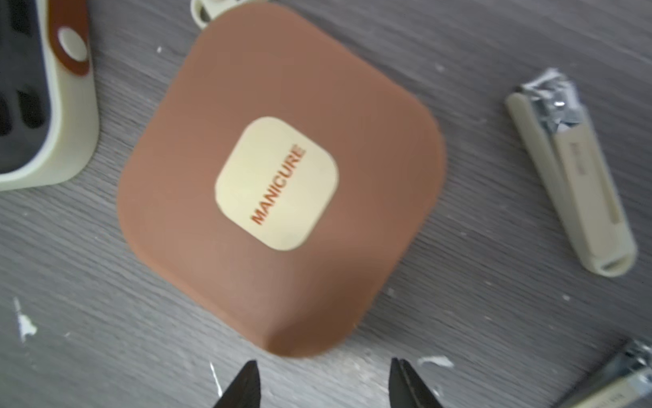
What is the range offset of the point at x=19, y=206 behind the point at x=608, y=262, in meters? No need to be exact. Format: JSON
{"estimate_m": 0.03}
how far apart the point at x=608, y=262 and the point at x=122, y=272
(in meters) No need to be exact. Format: JSON
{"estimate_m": 0.22}
How much distance separates the camera from the point at x=169, y=392, in meters? No need to be exact. Format: JSON
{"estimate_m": 0.13}
How long would a straight line from the point at x=19, y=206 to the point at x=107, y=168 be, in meters? No need to be exact. Format: JSON
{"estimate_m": 0.05}
So how far away from us is the point at x=107, y=168 in this picture, in meters? No need to be exact. Format: JSON
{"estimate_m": 0.13}
Estimate the distance between the camera and the point at x=519, y=304. (in meters) No need to be exact. Format: JSON
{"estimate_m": 0.12}
I want to know how far the point at x=169, y=392 is from the point at x=422, y=84. (in meters) No need to be exact. Format: JSON
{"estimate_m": 0.18}
Say whether the point at x=422, y=84 is located less than 0.05 meters from the camera that shot this. Format: JSON
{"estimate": false}
